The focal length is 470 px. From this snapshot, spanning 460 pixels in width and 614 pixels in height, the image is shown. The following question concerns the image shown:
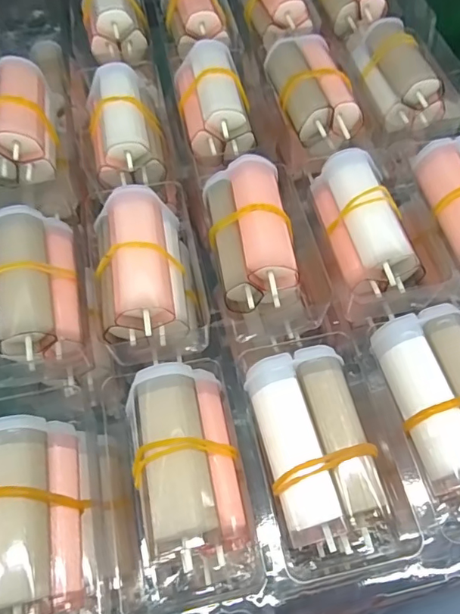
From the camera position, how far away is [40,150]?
0.248 meters

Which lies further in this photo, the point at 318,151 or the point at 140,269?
the point at 318,151

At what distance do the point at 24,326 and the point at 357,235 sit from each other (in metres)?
0.144

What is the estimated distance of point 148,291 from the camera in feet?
0.634

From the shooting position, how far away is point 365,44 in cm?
29.5

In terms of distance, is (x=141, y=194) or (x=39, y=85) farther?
(x=39, y=85)

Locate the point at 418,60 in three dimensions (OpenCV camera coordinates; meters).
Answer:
(0.102, -0.131, 0.267)

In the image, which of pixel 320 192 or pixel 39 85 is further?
pixel 39 85

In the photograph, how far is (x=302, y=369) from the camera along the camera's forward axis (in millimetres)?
169

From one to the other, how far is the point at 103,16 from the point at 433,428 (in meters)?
0.295

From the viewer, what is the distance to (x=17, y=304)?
19.3 centimetres

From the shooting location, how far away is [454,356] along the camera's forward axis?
0.549 feet

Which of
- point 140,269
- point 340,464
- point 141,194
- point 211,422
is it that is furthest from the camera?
point 141,194

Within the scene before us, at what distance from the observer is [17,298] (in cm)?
19.4

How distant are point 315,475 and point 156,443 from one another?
0.054 metres

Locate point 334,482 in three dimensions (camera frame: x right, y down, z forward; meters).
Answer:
(0.034, 0.058, 0.147)

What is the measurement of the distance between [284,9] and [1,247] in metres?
0.225

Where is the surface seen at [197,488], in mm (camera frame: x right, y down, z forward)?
(-11, 60, 149)

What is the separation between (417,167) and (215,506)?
186mm

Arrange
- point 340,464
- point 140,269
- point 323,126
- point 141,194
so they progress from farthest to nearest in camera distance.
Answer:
point 323,126
point 141,194
point 140,269
point 340,464

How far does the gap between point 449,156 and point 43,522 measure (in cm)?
23.1

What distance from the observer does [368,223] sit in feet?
0.682

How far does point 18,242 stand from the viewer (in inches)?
8.30
